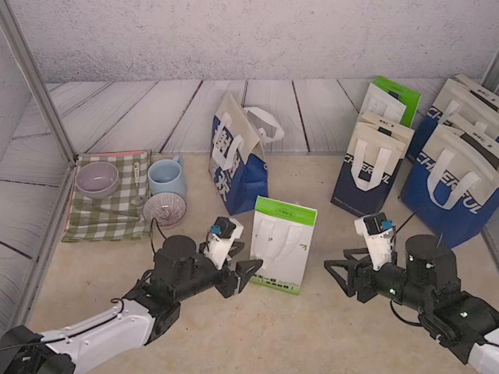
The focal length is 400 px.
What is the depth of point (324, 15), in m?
0.95
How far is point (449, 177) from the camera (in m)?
0.95
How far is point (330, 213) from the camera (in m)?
1.10
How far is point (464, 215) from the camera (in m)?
0.92
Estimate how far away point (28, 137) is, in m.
1.05
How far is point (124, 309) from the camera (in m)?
0.60
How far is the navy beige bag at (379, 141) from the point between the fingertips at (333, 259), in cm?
30.6
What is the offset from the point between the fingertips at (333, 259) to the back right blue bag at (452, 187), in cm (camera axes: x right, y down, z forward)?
32.0, -13.6, 16.9
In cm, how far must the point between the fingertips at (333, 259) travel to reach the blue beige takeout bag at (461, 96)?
57.3
